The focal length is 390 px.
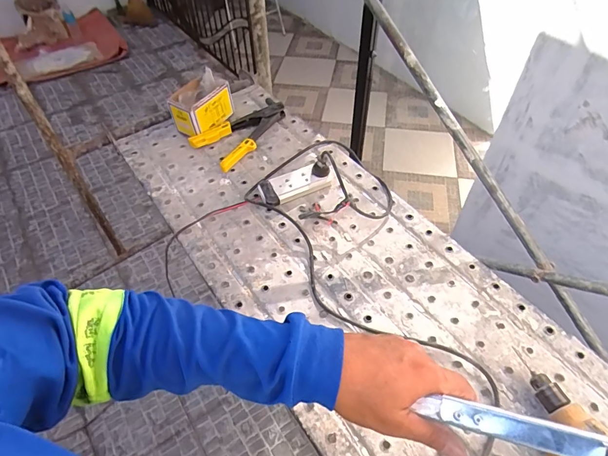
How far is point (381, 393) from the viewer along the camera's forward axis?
286 millimetres

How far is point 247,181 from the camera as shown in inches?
34.67

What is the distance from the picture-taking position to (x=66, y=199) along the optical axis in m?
2.200

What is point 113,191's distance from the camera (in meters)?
2.290

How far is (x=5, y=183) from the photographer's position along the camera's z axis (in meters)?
2.314

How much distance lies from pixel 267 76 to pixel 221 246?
0.728 meters

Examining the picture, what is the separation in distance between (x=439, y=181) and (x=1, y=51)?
2.010 meters

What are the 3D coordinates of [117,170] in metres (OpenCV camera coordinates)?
(-1.193, -0.369, 2.482)

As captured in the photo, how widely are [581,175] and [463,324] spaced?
1.312 ft

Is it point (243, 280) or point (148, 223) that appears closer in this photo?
point (243, 280)

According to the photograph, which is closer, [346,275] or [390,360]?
[390,360]

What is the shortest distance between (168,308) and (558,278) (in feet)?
2.095

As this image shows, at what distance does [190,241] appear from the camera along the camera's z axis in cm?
76.6

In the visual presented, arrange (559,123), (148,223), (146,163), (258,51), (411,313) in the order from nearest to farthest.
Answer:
(411,313)
(559,123)
(146,163)
(258,51)
(148,223)

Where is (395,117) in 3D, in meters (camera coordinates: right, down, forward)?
(0.660, -0.801, 2.808)

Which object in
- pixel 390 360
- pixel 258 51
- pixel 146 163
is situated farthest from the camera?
pixel 258 51

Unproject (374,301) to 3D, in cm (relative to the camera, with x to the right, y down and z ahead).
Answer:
(12.1, 12.5, 66.2)

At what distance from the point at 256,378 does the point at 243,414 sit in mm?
1269

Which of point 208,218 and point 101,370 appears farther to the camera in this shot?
point 208,218

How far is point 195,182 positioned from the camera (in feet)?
2.885

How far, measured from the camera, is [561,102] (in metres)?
0.711

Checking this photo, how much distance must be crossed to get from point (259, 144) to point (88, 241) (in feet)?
4.914

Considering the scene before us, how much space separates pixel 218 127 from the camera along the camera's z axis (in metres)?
0.979
